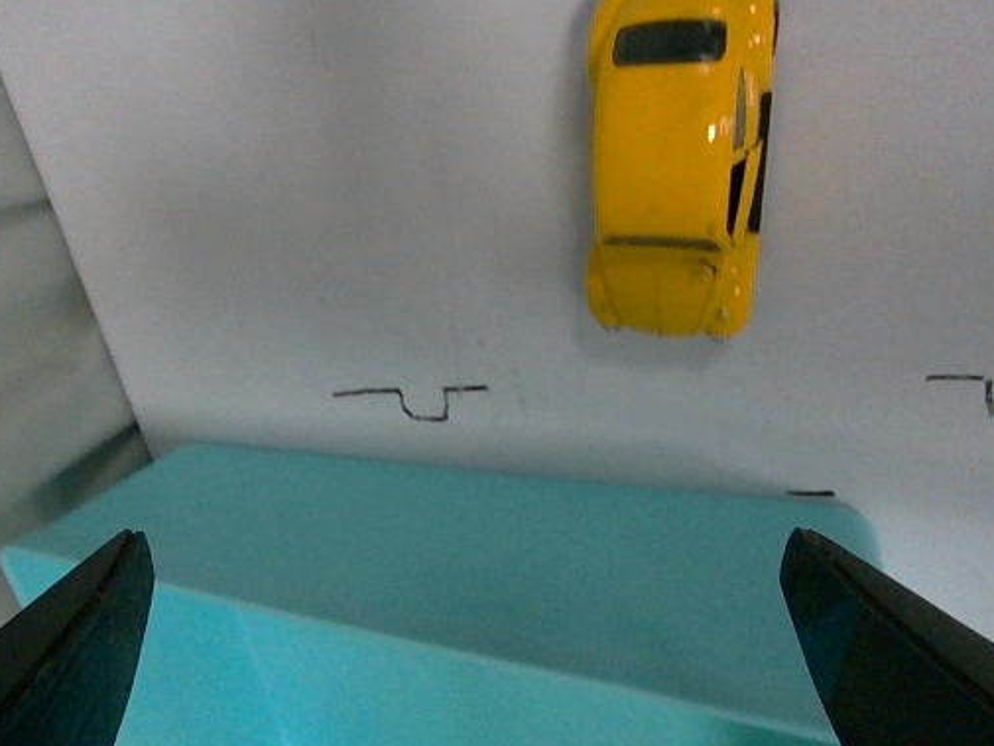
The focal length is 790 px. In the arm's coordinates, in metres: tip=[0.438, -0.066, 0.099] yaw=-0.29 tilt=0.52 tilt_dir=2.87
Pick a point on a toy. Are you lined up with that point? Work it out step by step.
Toy: pixel (683, 34)
Going straight down, the gripper lands at: (674, 234)
Error right in the picture ≈ -0.008 m
Error up in the picture ≈ 0.047 m
Picture right, in the arm's axes = (cos(yaw), sin(yaw)) = (cos(-0.29), sin(-0.29)) = (0.958, -0.286)
Picture up, in the arm's axes = (-sin(yaw), cos(yaw)) = (0.286, 0.958)
Move = error right · picture right + error up · picture up = -0.008 · (0.958, -0.286) + 0.047 · (0.286, 0.958) = (0.006, 0.047) m
Goal = tip + move = (0.438, -0.066) + (0.006, 0.047) = (0.444, -0.019) m
Length of the move = √(0.006² + 0.047²) = 0.047 m
Lined up (within 0.02 m)? 0.047 ≥ 0.02, so no
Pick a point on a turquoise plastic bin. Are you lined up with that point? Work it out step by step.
Turquoise plastic bin: pixel (298, 719)
Going straight down, the gripper lands at: (674, 234)
Error right in the picture ≈ -0.150 m
Error up in the picture ≈ -0.344 m
Picture right, in the arm's axes = (cos(yaw), sin(yaw)) = (cos(-0.29), sin(-0.29)) = (0.958, -0.286)
Picture up, in the arm's axes = (-sin(yaw), cos(yaw)) = (0.286, 0.958)
Move = error right · picture right + error up · picture up = -0.150 · (0.958, -0.286) + (-0.344) · (0.286, 0.958) = (-0.242, -0.287) m
Goal = tip + move = (0.438, -0.066) + (-0.242, -0.287) = (0.196, -0.353) m
Length of the move = √((-0.242)² + (-0.287)²) = 0.375 m
Lined up (within 0.02 m)? 0.375 ≥ 0.02, so no
